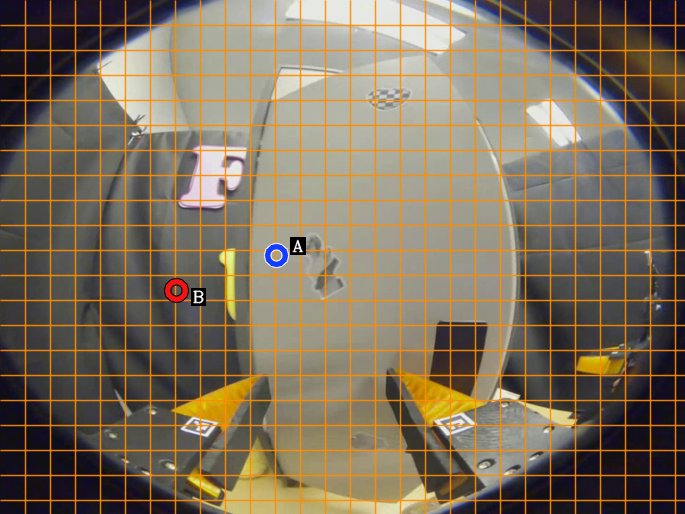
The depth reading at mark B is 61.8 centimeters.
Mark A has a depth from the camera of 23.5 centimeters.
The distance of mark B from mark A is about 63.6 centimeters.
